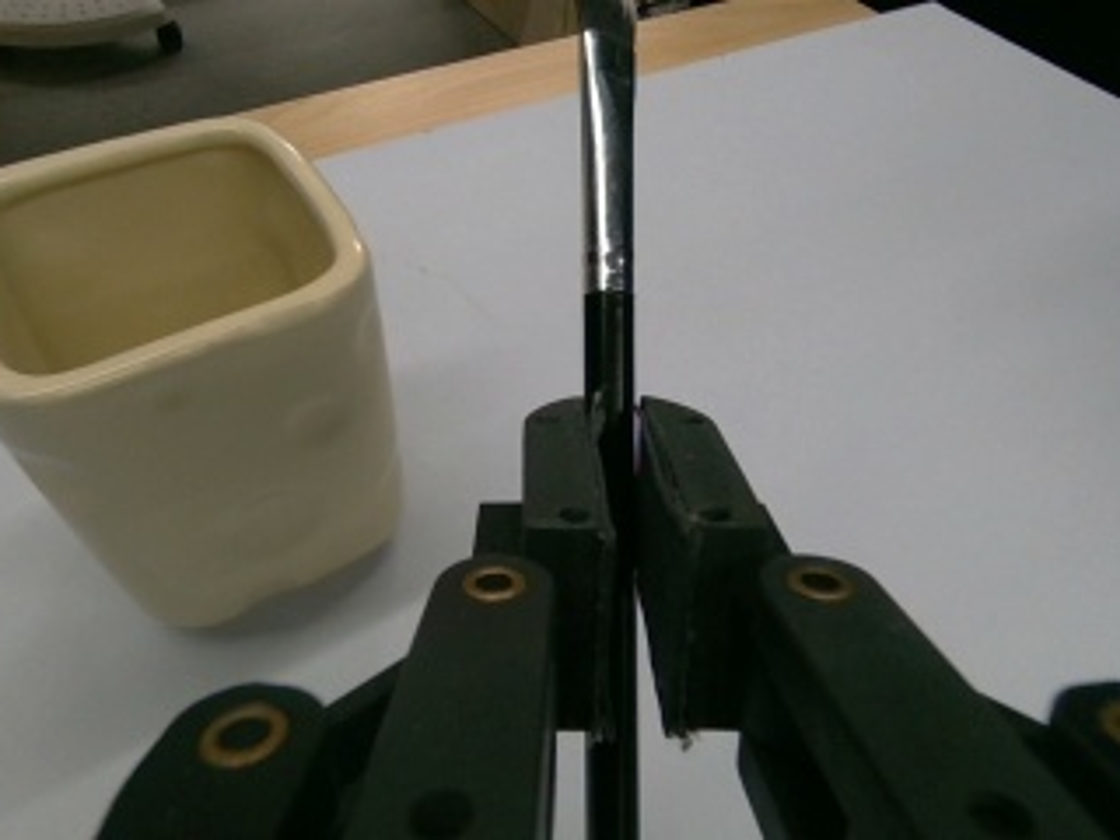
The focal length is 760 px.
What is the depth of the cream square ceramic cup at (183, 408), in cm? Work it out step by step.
True size ~ 12.7 cm
Edges: (116, 140), (235, 615)
Size in pixels = sqrt((235 - 116)**2 + (615 - 140)**2) = 490 px
Distance from the camera = focal length * true size / size in pixels = 760 * 12.7 / 490 = 19.7 cm
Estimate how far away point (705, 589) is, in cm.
7.6
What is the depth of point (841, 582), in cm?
7.0
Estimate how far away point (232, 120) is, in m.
0.192
